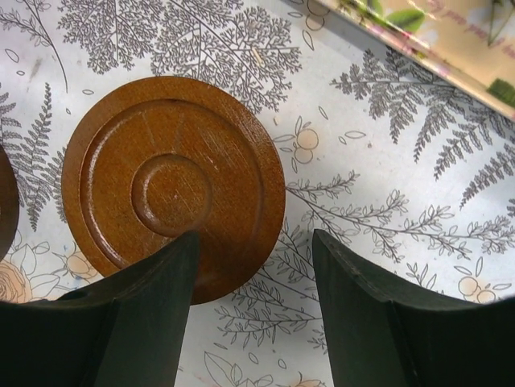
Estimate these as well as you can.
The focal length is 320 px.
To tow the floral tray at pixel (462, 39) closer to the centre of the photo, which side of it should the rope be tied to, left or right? left
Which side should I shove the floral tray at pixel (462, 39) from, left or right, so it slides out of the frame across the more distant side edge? right
